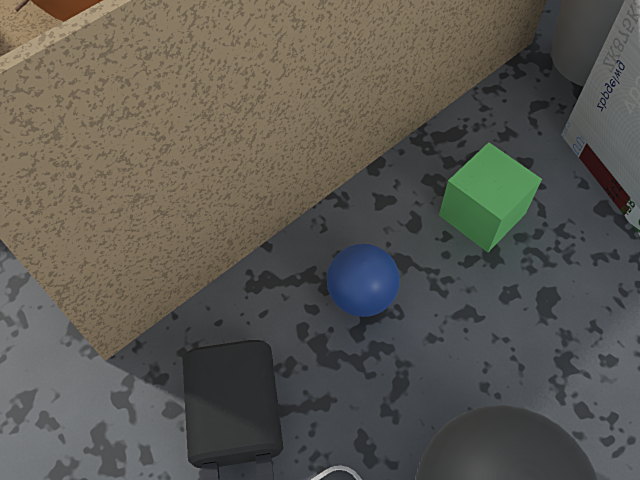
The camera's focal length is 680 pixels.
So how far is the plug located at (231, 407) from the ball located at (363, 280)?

0.077 m

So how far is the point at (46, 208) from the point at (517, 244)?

0.223 m

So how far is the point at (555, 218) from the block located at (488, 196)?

0.052 m

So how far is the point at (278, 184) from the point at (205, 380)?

0.093 m

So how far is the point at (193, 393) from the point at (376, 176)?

0.150 m

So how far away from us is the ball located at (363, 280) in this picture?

0.298 m

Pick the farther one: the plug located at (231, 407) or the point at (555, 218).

the point at (555, 218)

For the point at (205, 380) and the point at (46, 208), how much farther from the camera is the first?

0.066 m

